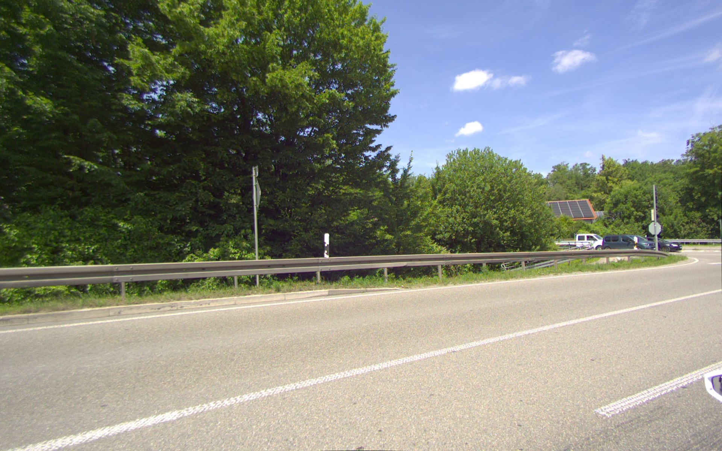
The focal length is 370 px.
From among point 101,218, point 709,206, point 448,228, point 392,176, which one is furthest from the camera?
point 709,206

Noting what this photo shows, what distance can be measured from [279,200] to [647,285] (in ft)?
34.7

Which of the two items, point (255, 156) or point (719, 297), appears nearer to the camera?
point (719, 297)

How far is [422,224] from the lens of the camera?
1558 centimetres

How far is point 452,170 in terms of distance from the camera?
1023 inches

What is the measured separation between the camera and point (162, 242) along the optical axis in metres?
9.22

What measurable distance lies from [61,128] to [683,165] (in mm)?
73241

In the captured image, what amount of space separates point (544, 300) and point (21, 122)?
1238cm

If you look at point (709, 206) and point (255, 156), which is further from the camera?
point (709, 206)

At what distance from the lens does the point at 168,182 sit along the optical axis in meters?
10.7

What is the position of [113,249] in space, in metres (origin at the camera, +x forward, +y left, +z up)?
(8.76, 5.92, -0.48)

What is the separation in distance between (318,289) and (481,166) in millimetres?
19959

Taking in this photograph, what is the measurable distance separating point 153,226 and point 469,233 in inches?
721

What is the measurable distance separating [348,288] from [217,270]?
2.81 m

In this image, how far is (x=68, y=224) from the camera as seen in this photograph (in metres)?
8.57

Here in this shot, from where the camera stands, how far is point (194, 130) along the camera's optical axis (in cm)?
927

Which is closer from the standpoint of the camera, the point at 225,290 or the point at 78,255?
the point at 225,290

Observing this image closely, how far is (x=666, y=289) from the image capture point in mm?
9439

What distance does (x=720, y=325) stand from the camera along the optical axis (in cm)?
589

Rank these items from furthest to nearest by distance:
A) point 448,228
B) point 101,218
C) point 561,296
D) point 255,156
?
point 448,228 > point 255,156 > point 101,218 > point 561,296

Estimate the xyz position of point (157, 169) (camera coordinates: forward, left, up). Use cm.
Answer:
(983, 548, 150)

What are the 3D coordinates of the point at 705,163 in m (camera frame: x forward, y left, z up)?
(46.57, -43.01, 7.87)

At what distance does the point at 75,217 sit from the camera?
28.6 feet
